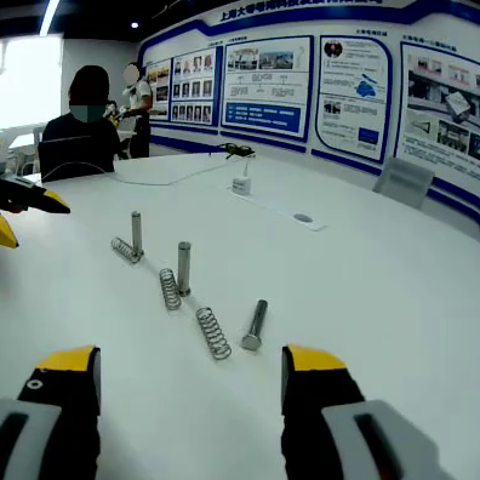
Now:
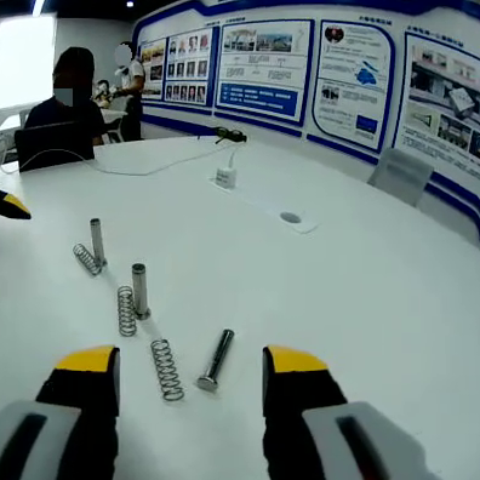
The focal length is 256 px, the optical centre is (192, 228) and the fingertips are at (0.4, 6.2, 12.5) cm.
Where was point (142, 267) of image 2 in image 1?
[188, 244]
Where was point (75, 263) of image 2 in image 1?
[113, 254]
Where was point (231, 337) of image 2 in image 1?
[265, 307]
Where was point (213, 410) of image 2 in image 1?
[256, 367]
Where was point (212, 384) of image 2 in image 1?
[256, 342]
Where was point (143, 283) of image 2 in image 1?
[188, 259]
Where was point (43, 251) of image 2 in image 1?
[78, 245]
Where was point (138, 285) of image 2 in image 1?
[184, 261]
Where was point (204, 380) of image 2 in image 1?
[249, 338]
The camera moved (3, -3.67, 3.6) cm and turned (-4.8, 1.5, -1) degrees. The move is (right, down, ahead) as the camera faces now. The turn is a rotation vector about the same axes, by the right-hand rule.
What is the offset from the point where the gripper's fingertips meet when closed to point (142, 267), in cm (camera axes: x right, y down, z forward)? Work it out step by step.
In image 1: (188, 244)
Lens distortion: small
With the camera's turn undone = (188, 244) rotated by (4.8, -1.5, 1) degrees = (181, 222)
Shift in y = 222 − 267 = -45 px
Pixels from centre = 222 − 228 = -6 px
Depth = (focal length × move down − pixels from centre × move ahead) / shift = (256 × (-3.67) − (-6) × 3.6) / (-45) = (-939.52 − (-21.6)) / (-45) = -917.92 / (-45) = 20.4 cm
Right of the camera = (x − centre x) × depth / focal length = (142 − 192) × 20.4 / 256 = -4.0 cm
Down from the camera = (y − centre y) × depth / focal length = (267 − 228) × 20.4 / 256 = 3.1 cm
Offset = (right, down, depth) − fingertips = (-4.0, 3.1, 20.4) − (0.4, 6.2, 12.5) = (-4.4, -3.1, 7.9) cm
Is that point where the fingertips would close? no
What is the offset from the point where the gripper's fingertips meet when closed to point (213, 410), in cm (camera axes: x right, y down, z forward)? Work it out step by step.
In image 1: (256, 367)
Lens distortion: too large to triangulate
Estimated depth ≈ 15.4 cm
Right of the camera ≈ 1.6 cm
Down from the camera ≈ 13.4 cm
Offset = (right, down, depth) − fingertips = (1.6, 13.4, 15.4) − (0.4, 6.2, 12.5) = (1.2, 7.2, 2.9) cm
Is that point where the fingertips would close? no
